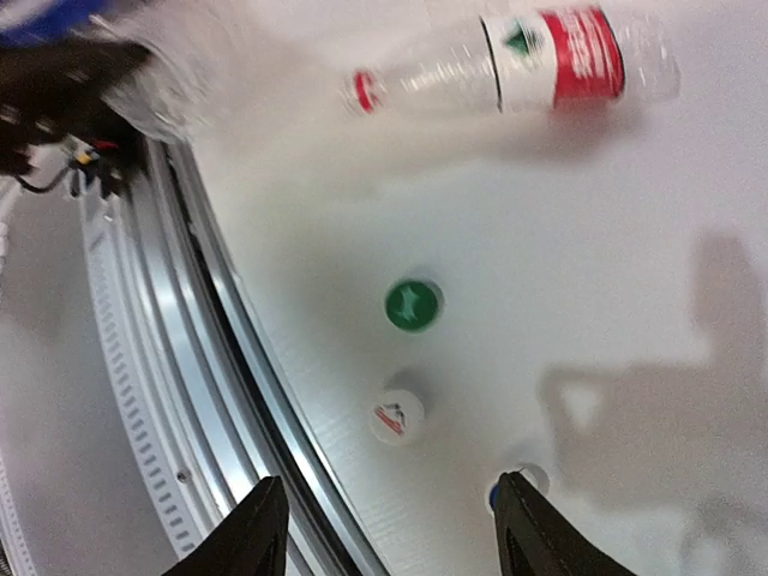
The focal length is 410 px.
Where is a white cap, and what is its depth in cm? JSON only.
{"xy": [396, 419], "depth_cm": 22.3}
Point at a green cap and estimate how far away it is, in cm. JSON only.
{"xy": [414, 300], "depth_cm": 23.6}
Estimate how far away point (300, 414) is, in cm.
25.2
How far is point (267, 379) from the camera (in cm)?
27.1
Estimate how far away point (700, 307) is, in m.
0.20
